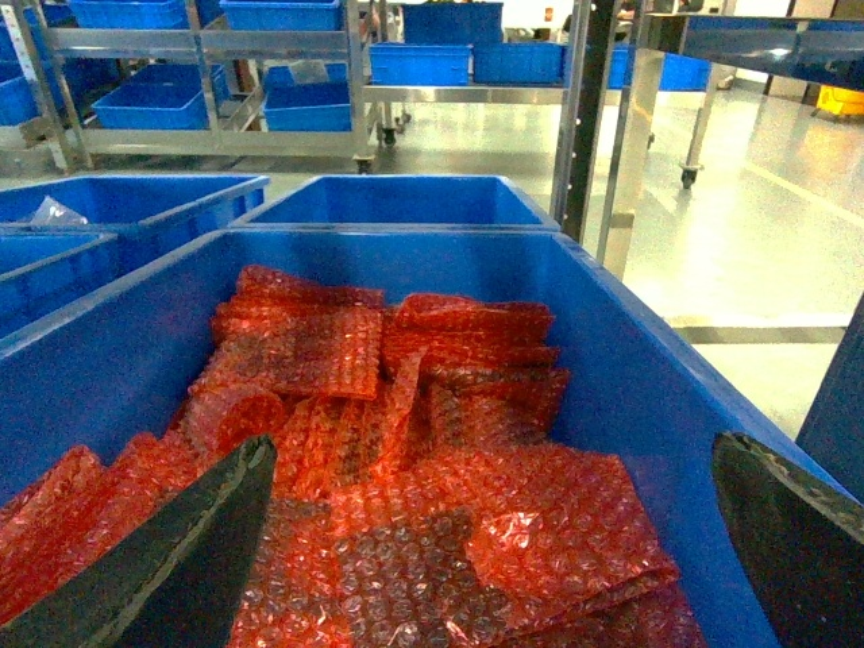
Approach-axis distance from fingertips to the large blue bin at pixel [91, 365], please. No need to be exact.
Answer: 0.18 m
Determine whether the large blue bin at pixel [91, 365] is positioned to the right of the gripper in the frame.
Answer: no
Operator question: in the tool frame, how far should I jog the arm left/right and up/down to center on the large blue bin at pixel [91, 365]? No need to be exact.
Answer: 0.22 m left and 0.10 m down
